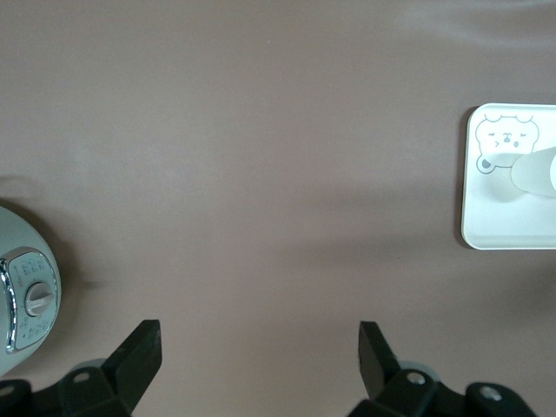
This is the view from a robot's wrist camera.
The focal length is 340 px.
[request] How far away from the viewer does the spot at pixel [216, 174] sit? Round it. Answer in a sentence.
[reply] Seen from the camera, the spot at pixel [216, 174] lies at a depth of 49 cm.
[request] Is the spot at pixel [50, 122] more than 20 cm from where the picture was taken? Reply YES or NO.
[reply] YES.
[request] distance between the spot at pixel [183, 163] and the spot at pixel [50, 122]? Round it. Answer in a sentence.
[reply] The straight-line distance between the spot at pixel [183, 163] and the spot at pixel [50, 122] is 19 cm.
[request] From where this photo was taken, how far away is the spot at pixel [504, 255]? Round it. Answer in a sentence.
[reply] The spot at pixel [504, 255] appears at a camera distance of 53 cm.
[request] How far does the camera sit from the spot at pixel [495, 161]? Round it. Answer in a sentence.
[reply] In camera coordinates, the spot at pixel [495, 161] has a depth of 51 cm.
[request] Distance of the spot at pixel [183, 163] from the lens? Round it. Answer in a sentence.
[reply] The z-distance from the camera to the spot at pixel [183, 163] is 48 cm.
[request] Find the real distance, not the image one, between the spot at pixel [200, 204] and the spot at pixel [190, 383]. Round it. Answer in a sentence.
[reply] The spot at pixel [200, 204] and the spot at pixel [190, 383] are 28 cm apart.
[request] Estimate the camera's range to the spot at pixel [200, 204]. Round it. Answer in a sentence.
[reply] The camera's distance to the spot at pixel [200, 204] comes out to 49 cm.
